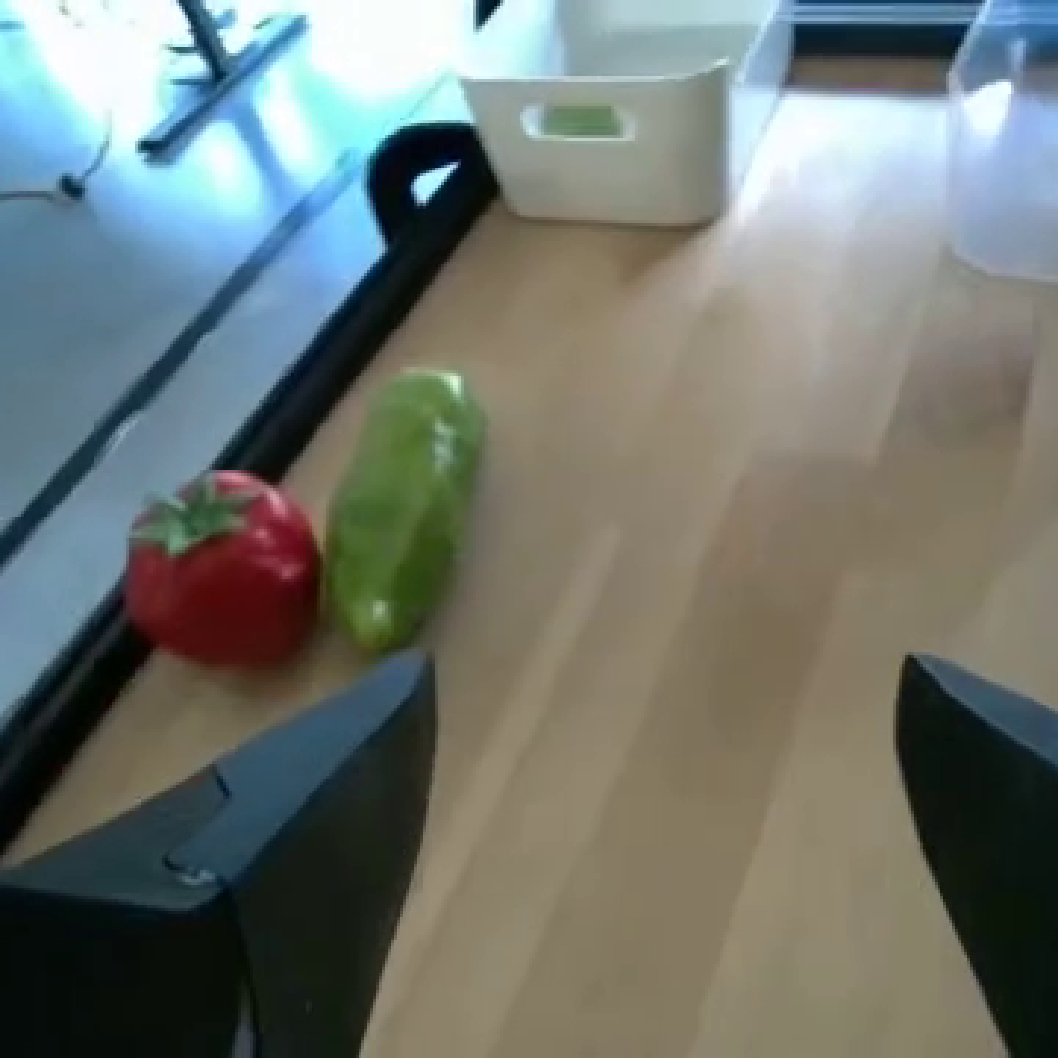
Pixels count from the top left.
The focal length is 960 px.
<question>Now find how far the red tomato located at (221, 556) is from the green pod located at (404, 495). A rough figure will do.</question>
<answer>7 cm or so.</answer>
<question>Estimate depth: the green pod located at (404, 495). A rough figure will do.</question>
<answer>It's about 34 cm away.</answer>
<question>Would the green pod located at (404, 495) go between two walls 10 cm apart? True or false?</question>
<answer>True</answer>
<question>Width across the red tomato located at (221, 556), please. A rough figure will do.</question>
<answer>Maybe 6 cm.</answer>
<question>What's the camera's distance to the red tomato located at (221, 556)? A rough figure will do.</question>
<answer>Somewhere near 32 cm.</answer>
